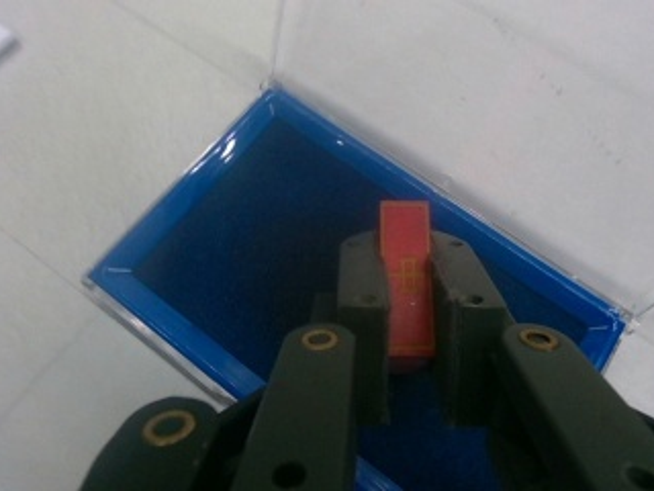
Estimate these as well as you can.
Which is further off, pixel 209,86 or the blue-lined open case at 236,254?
The farther one is pixel 209,86.
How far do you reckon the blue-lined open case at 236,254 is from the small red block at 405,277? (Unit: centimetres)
approx 5.7cm
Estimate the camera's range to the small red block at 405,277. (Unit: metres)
Maybe 0.092m.
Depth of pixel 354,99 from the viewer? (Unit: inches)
I'd say 6.5in.
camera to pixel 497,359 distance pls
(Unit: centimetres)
I'd estimate 6.9cm.
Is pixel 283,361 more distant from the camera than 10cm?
no
